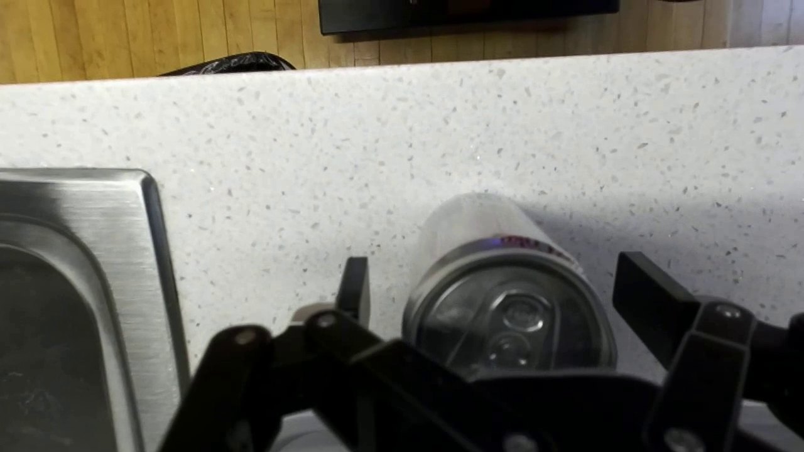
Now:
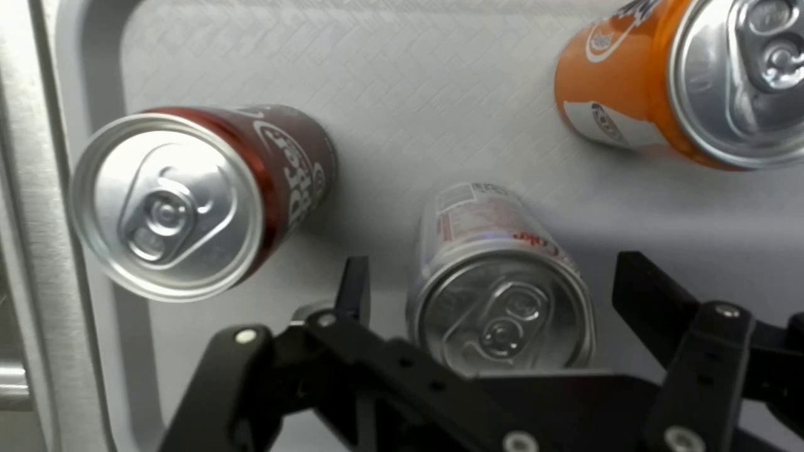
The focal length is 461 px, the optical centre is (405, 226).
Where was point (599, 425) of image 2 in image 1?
on the gripper
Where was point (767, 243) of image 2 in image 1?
out of view
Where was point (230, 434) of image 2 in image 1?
on the gripper
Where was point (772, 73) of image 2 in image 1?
out of view
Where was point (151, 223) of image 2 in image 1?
out of view
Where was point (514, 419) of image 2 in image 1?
on the gripper
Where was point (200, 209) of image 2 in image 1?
out of view
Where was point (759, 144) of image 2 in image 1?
out of view
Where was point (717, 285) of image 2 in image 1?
out of view
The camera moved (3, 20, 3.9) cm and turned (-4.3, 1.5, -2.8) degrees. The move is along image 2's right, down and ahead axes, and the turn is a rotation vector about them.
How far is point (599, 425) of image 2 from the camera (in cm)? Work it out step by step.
Match in image 1: it moves with the camera, so can't triangulate
Estimated depth ≈ 8.4 cm
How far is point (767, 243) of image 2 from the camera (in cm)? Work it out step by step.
Match in image 1: out of view, so can't triangulate
Estimated depth ≈ 22.9 cm
